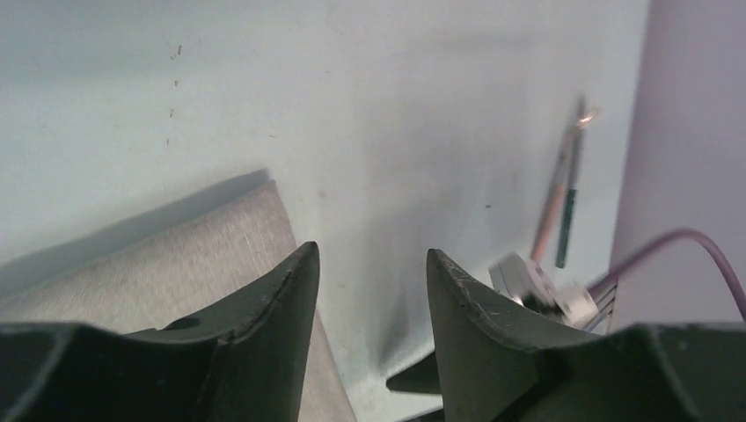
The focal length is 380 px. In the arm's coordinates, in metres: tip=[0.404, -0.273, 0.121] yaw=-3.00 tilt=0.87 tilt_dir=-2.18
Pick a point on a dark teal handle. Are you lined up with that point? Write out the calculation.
Dark teal handle: at (568, 210)
Spot straight below the gripper: (258, 202)
Offset right in the picture ~ 0.419 m
Offset up in the picture ~ -0.082 m
Picture right, in the arm's axes = (cos(yaw), sin(yaw)) = (cos(-3.00), sin(-3.00)) = (-0.990, -0.141)
Picture up, in the arm's axes = (-sin(yaw), cos(yaw)) = (0.141, -0.990)
Move = offset right * picture right + offset up * picture up = 0.419 * (-0.990, -0.141) + (-0.082) * (0.141, -0.990) = (-0.426, 0.022) m
Goal = tip + move = (0.404, -0.273) + (-0.426, 0.022) = (-0.022, -0.251) m
Length of the move = sqrt((-0.426)**2 + 0.022**2) = 0.427 m
Lined up (within 0.02 m)? 0.427 >= 0.02, so no
